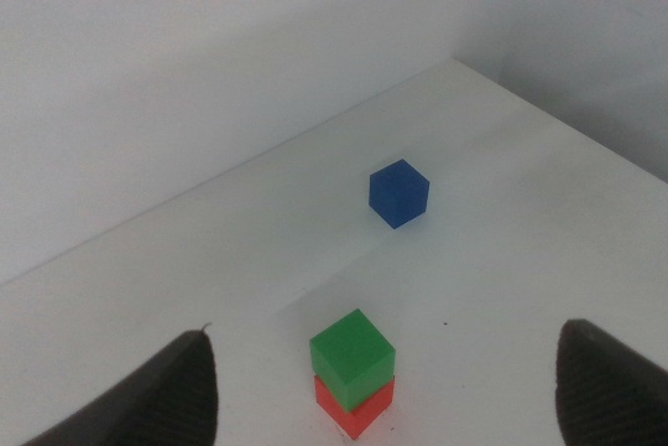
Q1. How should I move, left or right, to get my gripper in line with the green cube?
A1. That's left.

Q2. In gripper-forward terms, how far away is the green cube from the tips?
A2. The green cube is 26.5 cm ahead.

